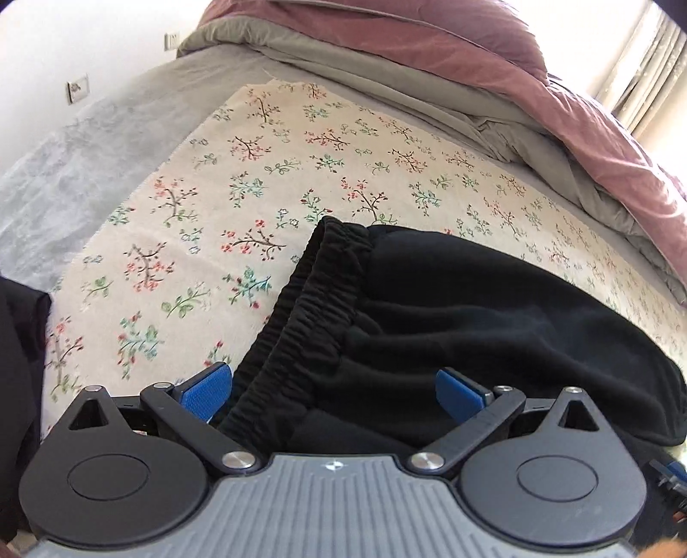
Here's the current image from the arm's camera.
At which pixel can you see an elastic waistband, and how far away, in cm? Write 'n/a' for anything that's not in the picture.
(309, 309), 24.0 cm

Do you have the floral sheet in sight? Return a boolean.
true

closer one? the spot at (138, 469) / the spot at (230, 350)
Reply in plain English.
Out of the spot at (138, 469) and the spot at (230, 350), closest to the camera is the spot at (138, 469).

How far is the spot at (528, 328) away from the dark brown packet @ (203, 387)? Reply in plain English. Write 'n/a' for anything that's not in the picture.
n/a

